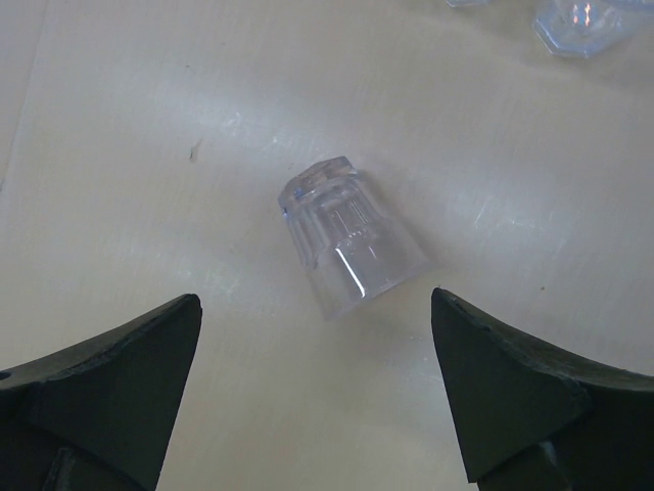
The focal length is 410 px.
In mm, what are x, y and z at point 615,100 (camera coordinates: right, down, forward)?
(153, -79, 213)

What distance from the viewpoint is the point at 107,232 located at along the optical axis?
0.928 feet

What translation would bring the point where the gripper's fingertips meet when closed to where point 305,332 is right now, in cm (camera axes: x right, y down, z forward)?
(-1.0, 3.5, 11.2)

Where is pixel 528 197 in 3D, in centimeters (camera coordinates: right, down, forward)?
(11.3, -2.9, 22.6)

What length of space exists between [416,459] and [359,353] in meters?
0.077

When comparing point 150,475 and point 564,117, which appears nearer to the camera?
point 150,475

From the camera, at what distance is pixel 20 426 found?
62mm

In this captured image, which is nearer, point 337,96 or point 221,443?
point 337,96

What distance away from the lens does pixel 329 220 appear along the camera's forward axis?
0.820 feet

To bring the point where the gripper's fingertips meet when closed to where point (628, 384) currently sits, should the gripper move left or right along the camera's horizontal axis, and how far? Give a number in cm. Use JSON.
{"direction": "right", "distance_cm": 5.3}

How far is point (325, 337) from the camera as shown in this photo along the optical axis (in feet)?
0.848

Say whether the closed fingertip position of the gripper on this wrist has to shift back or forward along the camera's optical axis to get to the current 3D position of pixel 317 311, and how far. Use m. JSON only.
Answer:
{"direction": "forward", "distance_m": 0.109}

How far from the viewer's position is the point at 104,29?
268 millimetres

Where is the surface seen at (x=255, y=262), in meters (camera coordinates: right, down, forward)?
(-0.047, 0.009, 0.263)

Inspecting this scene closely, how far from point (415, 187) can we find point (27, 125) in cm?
27.8

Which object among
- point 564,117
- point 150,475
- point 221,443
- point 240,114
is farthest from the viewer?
point 221,443

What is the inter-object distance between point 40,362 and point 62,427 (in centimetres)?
2.0

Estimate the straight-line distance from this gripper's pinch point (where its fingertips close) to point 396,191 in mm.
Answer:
115

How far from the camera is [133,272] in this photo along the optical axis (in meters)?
0.282

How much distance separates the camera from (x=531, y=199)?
0.226m

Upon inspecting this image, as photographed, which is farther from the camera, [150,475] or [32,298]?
[32,298]

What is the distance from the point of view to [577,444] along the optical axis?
0.061 metres

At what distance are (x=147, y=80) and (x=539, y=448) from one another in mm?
290

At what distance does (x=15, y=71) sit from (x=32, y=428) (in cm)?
32.2

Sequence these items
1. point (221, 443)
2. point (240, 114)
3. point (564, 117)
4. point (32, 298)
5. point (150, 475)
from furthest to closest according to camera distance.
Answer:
point (32, 298)
point (221, 443)
point (240, 114)
point (564, 117)
point (150, 475)

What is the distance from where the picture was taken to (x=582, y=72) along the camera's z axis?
0.215 metres

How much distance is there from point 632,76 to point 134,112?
0.974 feet
